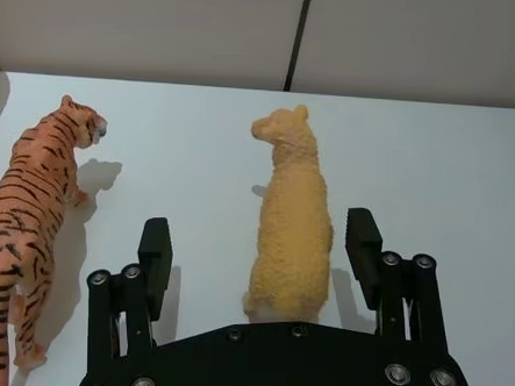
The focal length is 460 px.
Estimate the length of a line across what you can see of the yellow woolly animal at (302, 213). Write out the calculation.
Real span ≈ 2.6 cm
Endpoints: (260, 212), (328, 215)
Apparent span = √((328 − 260)² + (215 − 212)²) = 68 px
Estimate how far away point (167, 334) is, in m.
0.183
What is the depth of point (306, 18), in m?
0.264
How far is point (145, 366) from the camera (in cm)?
10.7
